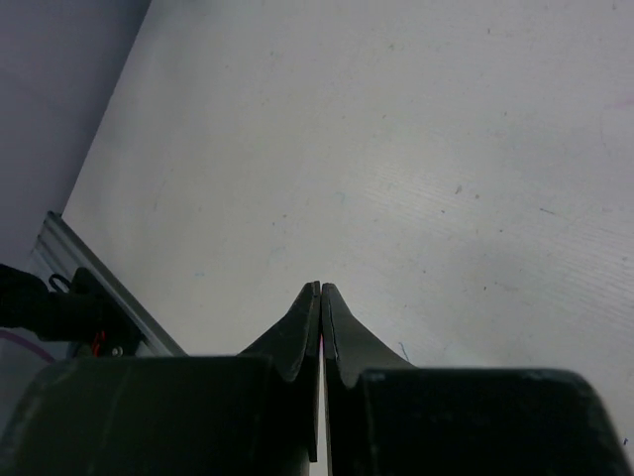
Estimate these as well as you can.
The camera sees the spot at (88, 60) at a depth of 25 in.
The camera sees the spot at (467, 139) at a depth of 12 in.
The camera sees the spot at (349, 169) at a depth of 14 in.
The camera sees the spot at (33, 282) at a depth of 18 in.
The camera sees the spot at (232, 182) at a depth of 18 in.
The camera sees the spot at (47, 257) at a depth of 27 in.
